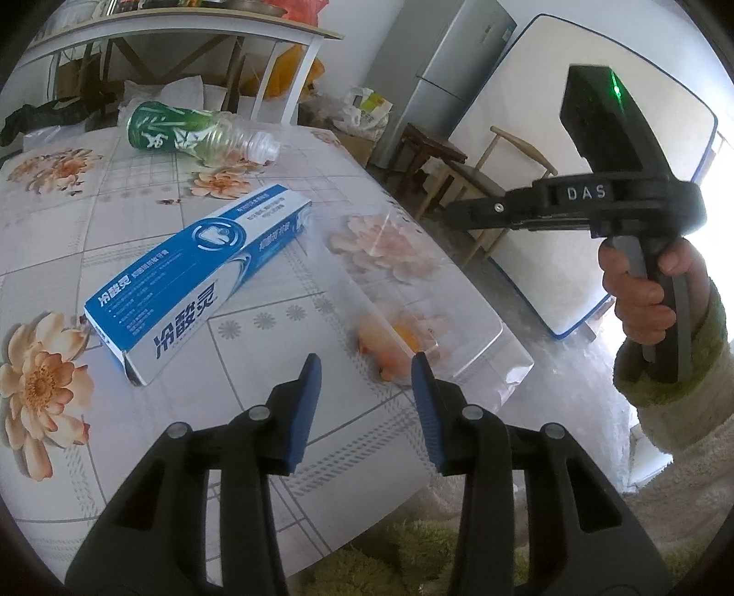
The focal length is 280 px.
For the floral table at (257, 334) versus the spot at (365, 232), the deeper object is the spot at (365, 232).
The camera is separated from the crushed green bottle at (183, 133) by 24.3 cm.
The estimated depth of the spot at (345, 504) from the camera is 11.7 cm.
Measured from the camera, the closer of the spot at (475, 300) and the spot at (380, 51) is the spot at (475, 300).
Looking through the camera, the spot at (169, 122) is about 22.9 cm away.
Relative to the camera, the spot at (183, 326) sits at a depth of 13.6 cm.
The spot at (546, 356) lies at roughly 117.9 cm from the camera.
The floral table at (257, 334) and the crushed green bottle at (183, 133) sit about 27.3 cm from each other.
